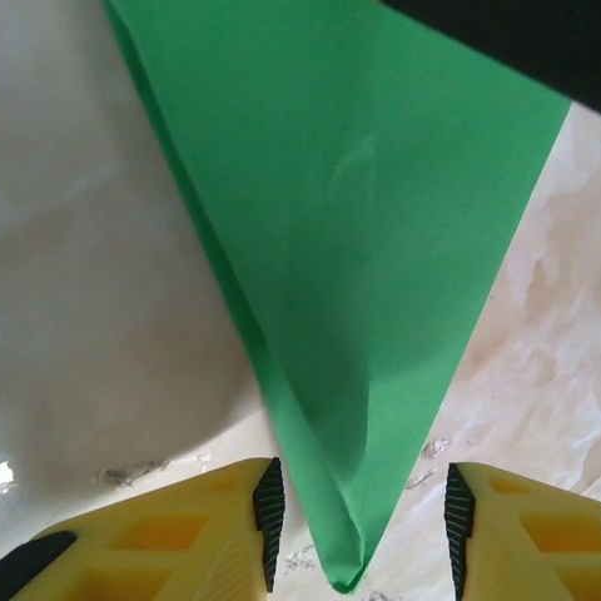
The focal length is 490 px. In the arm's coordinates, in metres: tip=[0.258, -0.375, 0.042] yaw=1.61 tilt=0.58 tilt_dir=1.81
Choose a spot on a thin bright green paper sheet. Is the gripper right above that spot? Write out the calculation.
Thin bright green paper sheet: pixel (357, 159)
Spot straight below the gripper: (311, 428)
Error right in the image ≈ 0.012 m
Error up in the image ≈ 0.058 m
Image right, in the arm's axes = (cos(yaw), sin(yaw)) = (cos(1.61), sin(1.61)) = (-0.039, 0.999)
Image up, in the arm's axes = (-sin(yaw), cos(yaw)) = (-0.999, -0.039)
Move = error right × image right + error up × image up = 0.012 × (-0.039, 0.999) + 0.058 × (-0.999, -0.039) = (-0.058, 0.010) m
Goal = tip + move = (0.258, -0.375) + (-0.058, 0.010) = (0.200, -0.365) m
Length of the move = √((-0.058)² + 0.010²) = 0.059 m
Lined up (within 0.02 m)? 0.059 ≥ 0.02, so no
